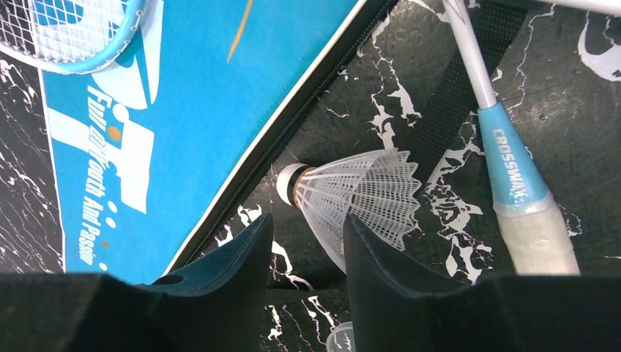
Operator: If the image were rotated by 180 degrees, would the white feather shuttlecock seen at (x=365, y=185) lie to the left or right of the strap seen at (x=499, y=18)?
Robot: right
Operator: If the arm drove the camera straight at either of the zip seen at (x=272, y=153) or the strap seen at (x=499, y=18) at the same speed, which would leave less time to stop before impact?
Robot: the strap
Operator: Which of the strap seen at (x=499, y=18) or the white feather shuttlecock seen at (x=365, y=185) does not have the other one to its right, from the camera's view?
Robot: the strap
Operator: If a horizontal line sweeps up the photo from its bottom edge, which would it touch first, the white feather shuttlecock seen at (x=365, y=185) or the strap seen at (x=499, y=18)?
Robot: the white feather shuttlecock
